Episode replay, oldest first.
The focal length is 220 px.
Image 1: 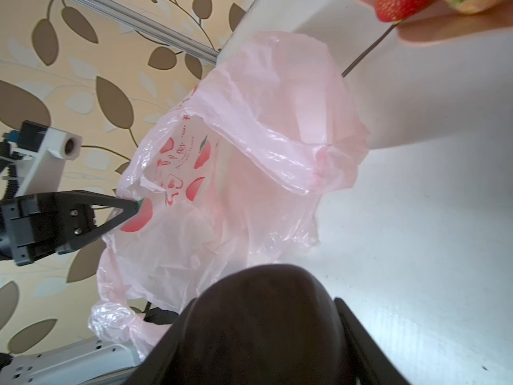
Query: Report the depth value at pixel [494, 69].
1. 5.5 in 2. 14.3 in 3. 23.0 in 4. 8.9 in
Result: 1
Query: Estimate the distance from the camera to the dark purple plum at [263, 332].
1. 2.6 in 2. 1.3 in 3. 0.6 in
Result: 1
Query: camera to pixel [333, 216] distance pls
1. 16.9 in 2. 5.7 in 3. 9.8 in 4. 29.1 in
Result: 3
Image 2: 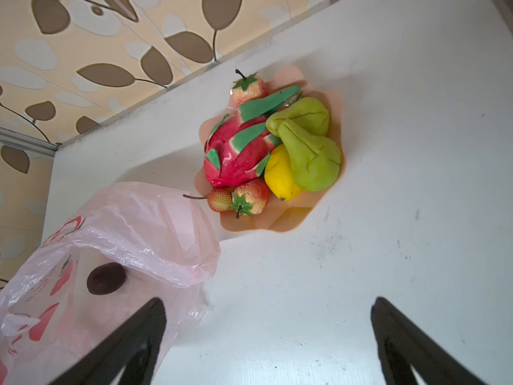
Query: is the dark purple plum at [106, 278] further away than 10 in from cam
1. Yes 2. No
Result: 1
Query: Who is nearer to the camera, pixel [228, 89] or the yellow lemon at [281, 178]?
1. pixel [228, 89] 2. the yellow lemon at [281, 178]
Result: 2
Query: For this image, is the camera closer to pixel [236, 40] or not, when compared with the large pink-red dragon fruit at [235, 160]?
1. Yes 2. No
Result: 2
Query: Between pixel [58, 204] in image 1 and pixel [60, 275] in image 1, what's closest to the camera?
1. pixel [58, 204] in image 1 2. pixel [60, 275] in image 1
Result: 1
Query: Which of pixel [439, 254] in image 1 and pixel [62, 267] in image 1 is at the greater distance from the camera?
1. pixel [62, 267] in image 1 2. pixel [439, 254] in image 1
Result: 1
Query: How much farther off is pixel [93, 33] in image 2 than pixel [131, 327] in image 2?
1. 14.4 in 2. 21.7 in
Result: 1
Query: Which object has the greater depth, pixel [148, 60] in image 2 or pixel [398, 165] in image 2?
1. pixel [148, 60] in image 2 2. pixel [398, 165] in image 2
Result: 1
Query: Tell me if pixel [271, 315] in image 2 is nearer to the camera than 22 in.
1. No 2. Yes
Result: 2
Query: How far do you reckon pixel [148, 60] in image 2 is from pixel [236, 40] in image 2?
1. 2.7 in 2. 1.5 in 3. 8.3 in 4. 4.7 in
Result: 3
